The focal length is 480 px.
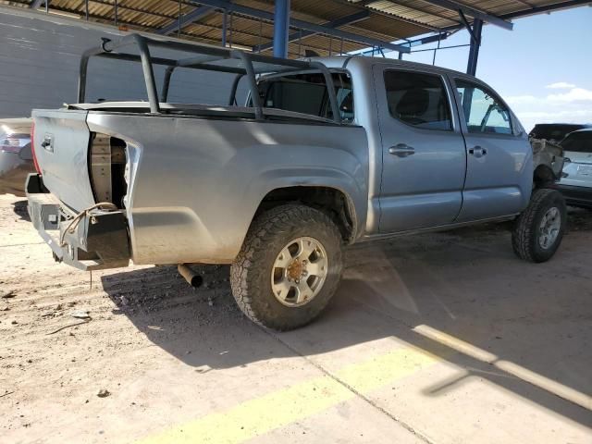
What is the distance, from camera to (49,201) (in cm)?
340

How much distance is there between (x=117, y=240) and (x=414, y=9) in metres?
13.3

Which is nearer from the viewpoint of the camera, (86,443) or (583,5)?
(86,443)

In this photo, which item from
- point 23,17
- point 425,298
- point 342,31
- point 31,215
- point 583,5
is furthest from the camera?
point 342,31

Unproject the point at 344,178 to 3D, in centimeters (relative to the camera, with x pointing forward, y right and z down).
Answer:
(335, 34, -31)

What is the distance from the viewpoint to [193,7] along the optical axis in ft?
45.8

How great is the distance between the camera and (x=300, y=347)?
10.4 ft

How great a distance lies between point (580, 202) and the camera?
7953 mm

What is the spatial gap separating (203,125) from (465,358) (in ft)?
7.23

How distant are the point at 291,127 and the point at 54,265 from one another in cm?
275

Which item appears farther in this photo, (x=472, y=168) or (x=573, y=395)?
(x=472, y=168)

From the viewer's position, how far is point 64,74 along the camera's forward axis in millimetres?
8695

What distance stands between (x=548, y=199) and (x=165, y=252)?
4.43 m

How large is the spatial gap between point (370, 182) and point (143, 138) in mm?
1712

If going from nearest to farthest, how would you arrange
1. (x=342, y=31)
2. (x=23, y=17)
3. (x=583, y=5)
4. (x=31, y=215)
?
(x=31, y=215) → (x=23, y=17) → (x=583, y=5) → (x=342, y=31)

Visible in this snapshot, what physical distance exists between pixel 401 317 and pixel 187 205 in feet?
6.37

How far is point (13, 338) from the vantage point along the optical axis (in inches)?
119

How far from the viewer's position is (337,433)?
2.32 m

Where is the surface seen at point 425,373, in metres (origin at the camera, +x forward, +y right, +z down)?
(2.91, 0.79, 0.92)

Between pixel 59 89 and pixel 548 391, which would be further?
pixel 59 89

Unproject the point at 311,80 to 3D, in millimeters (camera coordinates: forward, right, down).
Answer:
(4215, 134, -1237)

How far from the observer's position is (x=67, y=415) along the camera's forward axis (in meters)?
2.33

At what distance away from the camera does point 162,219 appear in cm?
265
